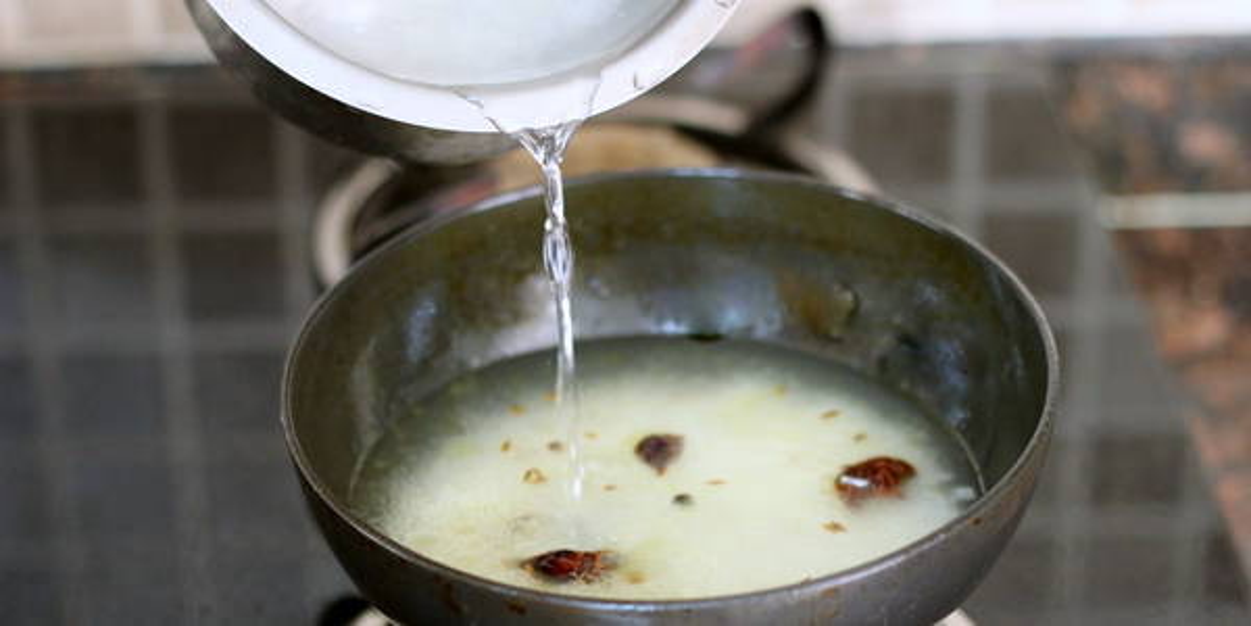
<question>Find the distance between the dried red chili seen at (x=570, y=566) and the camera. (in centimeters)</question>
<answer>I'd say 80.4 cm.</answer>
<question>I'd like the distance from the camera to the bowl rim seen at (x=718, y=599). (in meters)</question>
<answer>The camera is 0.709 m from the bowl rim seen at (x=718, y=599).</answer>
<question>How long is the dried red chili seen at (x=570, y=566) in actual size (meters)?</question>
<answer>That's around 0.026 m.</answer>
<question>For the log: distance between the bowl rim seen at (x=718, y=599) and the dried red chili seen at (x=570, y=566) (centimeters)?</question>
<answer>I'd say 10.3 cm.</answer>
